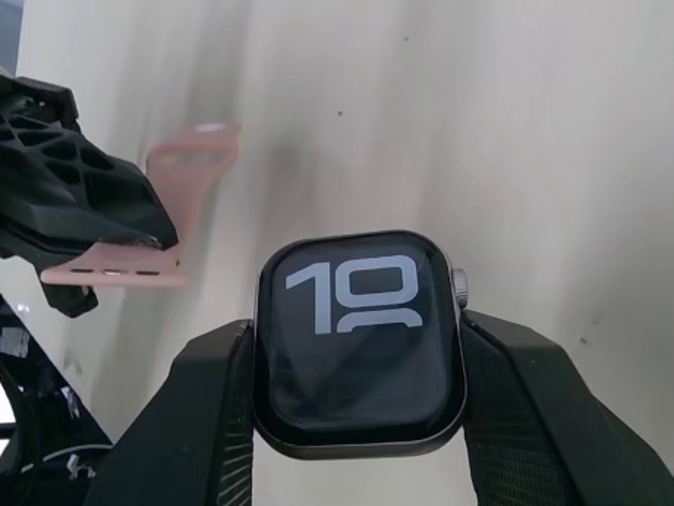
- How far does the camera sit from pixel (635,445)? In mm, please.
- Approx. 65 mm.
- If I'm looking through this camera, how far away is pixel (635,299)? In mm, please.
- Approx. 130 mm.
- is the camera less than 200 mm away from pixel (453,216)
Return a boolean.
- True
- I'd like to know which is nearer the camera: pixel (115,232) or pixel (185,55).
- Pixel (115,232).
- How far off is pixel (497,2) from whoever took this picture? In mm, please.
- Approx. 163 mm.
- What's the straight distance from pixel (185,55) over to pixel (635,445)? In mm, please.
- Approx. 295 mm.
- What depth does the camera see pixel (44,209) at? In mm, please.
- Approx. 124 mm.
